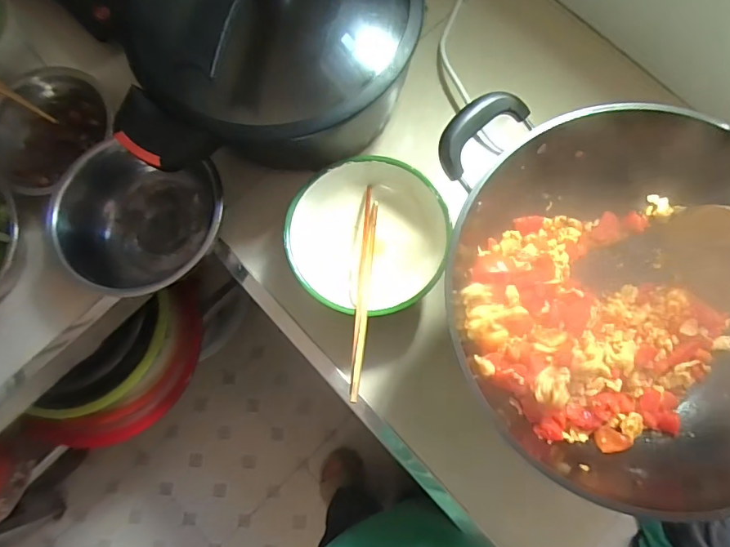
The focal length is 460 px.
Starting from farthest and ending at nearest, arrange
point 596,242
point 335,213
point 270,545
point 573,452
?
1. point 270,545
2. point 335,213
3. point 596,242
4. point 573,452

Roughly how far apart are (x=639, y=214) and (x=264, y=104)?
0.427m

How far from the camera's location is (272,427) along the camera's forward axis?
1.233 m

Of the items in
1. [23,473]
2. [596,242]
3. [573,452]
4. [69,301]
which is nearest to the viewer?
[573,452]

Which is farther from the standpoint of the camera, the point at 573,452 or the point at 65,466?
the point at 65,466

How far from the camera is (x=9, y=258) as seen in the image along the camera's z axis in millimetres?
589

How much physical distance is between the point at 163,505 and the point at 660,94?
1.389 m

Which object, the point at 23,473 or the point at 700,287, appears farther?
the point at 23,473

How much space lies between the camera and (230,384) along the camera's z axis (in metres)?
1.290

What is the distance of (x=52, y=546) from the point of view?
1239 millimetres

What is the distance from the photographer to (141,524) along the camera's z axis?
4.026ft

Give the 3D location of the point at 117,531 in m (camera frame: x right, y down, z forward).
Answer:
(-0.639, 0.671, 1.228)

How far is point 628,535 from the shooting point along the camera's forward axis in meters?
0.502

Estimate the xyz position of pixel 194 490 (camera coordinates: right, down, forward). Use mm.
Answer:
(-444, 567, 1227)

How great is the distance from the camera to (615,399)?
1.376ft

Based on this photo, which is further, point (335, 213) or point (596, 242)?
point (335, 213)

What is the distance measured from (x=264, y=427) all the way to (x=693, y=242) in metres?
1.083

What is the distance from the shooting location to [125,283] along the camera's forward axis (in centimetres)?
57.9

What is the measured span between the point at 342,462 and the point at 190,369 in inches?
19.27

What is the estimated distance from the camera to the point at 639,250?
483 mm

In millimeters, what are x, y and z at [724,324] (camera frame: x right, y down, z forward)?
(359, 51, 441)

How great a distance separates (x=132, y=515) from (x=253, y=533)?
12.75 inches

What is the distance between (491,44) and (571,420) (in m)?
0.502
